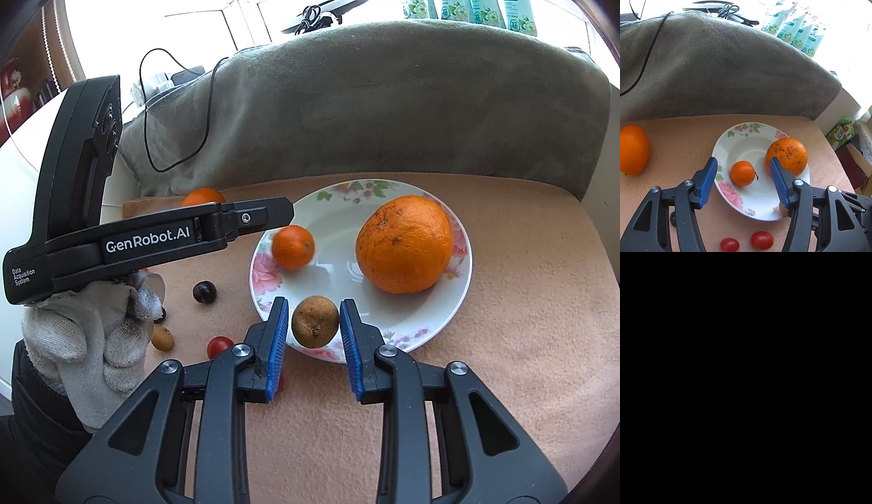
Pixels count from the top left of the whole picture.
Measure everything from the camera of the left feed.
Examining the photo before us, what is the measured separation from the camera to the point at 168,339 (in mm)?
193

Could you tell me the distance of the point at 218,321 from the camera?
0.21 meters

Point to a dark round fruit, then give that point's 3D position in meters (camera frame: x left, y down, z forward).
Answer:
[204, 292], at (0.107, 0.047, 0.217)

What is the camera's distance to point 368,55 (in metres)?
0.16

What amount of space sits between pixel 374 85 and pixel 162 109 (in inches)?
11.22

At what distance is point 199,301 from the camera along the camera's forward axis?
22.2 centimetres

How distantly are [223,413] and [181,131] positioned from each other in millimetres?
354

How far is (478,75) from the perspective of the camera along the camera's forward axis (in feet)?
0.45

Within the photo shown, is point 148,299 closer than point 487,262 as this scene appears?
Yes

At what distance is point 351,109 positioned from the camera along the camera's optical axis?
21.1 centimetres

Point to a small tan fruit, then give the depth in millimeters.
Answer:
(161, 338), 188 millimeters

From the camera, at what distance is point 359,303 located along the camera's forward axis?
0.582ft

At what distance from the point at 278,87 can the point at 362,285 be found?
207mm

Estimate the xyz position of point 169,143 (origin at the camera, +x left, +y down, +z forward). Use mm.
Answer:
(223, -160, 303)

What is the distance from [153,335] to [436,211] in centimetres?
26.6

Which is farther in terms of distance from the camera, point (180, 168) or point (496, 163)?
point (180, 168)

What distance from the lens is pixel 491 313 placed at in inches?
5.37

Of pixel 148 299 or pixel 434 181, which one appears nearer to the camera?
pixel 148 299

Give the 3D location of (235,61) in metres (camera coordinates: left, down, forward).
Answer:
(0.086, -0.211, 0.204)
